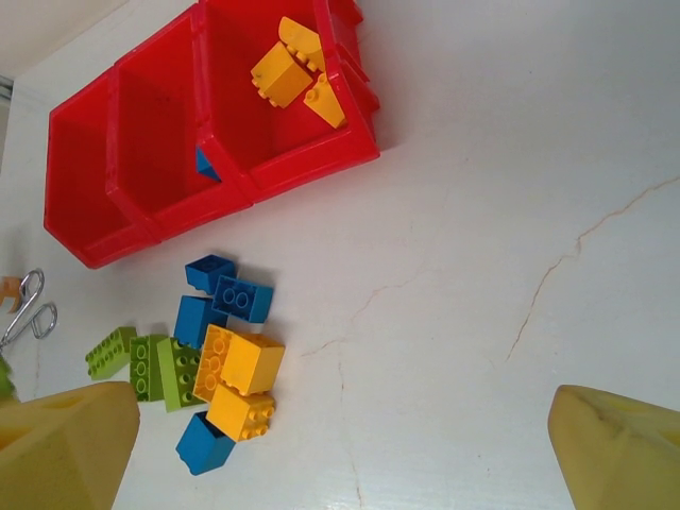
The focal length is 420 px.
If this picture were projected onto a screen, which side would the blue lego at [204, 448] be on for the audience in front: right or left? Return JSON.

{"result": "left"}

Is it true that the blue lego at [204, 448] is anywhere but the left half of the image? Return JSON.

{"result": "no"}

